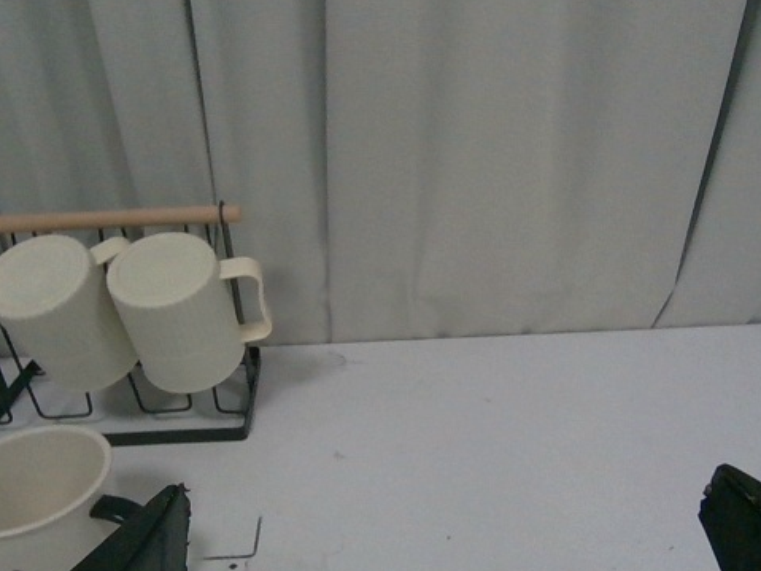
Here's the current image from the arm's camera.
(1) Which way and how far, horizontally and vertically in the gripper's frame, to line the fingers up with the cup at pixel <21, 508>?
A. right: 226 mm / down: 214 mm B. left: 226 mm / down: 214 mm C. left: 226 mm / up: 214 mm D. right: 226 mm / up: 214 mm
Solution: B. left: 226 mm / down: 214 mm
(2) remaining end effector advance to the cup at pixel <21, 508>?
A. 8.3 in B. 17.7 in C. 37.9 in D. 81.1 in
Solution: A. 8.3 in
